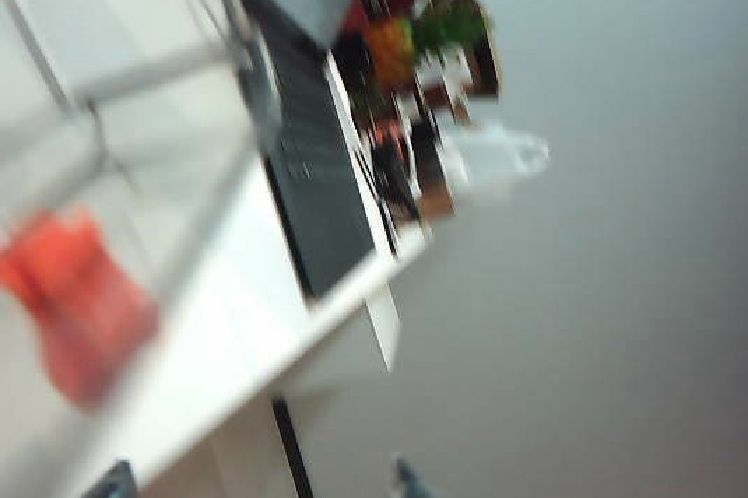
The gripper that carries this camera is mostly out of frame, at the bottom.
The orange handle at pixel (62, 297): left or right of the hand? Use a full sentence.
Horizontally, the orange handle at pixel (62, 297) is offset from the gripper to the left.
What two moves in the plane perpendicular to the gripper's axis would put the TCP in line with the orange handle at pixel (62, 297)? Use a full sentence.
The alignment correction needed for the orange handle at pixel (62, 297) in the end effector's frame is 6.9 centimetres to the left and 3.0 centimetres down.
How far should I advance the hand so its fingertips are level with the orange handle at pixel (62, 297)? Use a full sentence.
Only counting the approach direction, the orange handle at pixel (62, 297) is forward of the fingertip plane by 9.0 centimetres.
